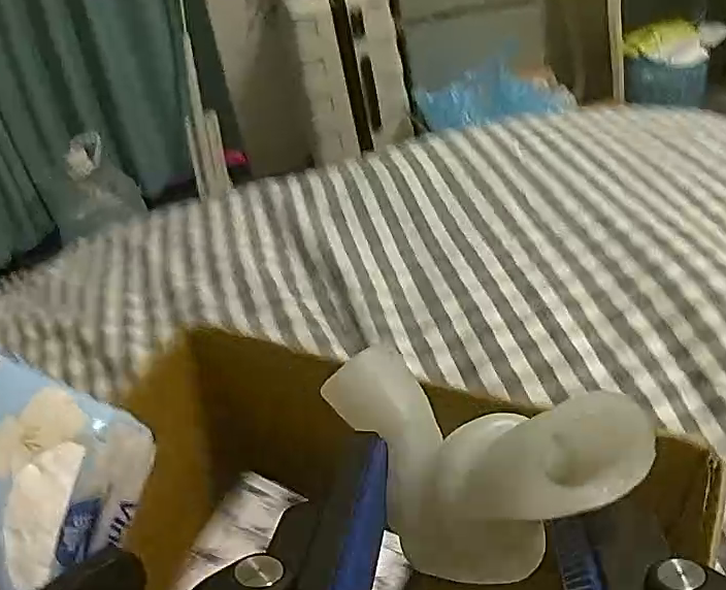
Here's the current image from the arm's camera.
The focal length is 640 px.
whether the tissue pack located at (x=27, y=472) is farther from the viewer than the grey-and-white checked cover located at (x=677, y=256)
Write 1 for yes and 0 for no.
0
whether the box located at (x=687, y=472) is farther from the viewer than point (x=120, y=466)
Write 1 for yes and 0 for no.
1
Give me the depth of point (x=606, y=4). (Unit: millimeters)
Around 1577 mm.
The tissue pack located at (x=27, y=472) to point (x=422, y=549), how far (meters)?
Best guess: 0.089 m.
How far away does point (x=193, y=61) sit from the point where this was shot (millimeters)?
Point (x=193, y=61) sits about 1860 mm away.
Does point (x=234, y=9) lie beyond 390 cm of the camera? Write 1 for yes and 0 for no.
0
